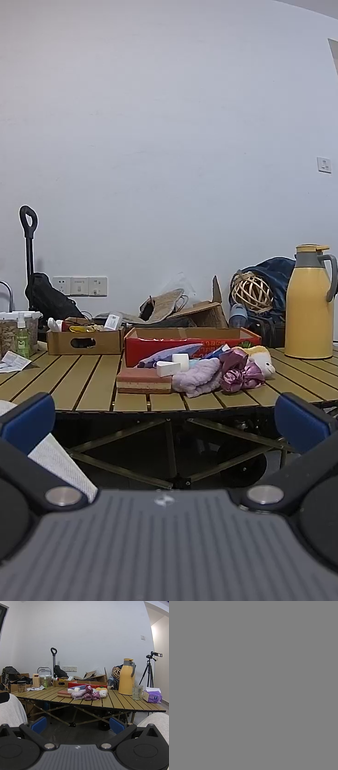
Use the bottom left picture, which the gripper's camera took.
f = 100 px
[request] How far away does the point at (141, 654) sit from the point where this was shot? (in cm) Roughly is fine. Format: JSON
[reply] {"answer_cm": 141}
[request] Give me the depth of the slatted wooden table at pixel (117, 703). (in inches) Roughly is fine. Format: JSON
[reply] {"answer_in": 21}
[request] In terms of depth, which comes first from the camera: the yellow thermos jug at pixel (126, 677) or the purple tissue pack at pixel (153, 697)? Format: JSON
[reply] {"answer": "purple tissue pack"}
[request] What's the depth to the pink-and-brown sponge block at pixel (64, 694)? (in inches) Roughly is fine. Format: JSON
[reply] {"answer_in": 24}
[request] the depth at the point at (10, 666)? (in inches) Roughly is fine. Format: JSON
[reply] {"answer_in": 61}
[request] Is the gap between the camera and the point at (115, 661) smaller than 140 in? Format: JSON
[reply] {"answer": true}
